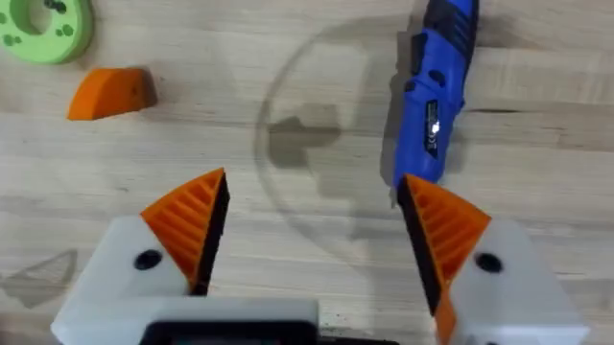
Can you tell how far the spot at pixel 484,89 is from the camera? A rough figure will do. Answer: Approximately 34 cm.
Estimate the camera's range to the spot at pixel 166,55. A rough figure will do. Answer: Approximately 34 cm.
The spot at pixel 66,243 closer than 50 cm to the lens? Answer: Yep.
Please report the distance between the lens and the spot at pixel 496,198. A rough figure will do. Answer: Approximately 36 cm.
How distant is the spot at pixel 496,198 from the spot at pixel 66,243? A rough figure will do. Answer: Approximately 47 cm.
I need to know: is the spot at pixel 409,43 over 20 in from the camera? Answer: Nope.
